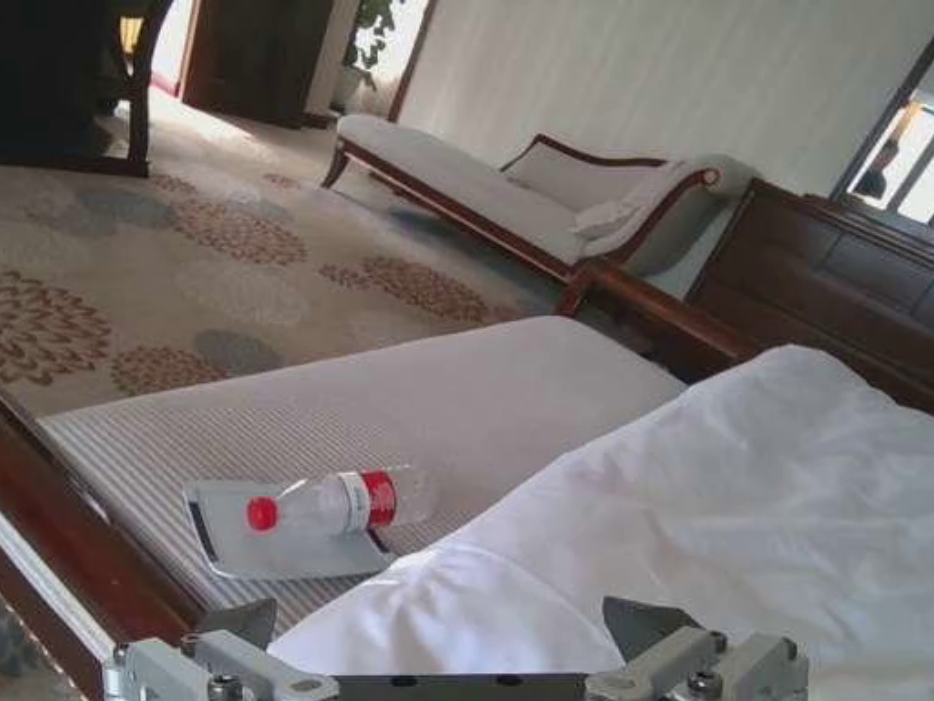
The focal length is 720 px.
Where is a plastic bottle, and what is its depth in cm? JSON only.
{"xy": [336, 502], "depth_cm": 72.2}
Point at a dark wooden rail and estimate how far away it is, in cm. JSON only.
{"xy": [19, 482], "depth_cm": 47.3}
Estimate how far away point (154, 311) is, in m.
2.00
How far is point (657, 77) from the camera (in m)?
3.39
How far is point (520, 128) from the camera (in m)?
3.83
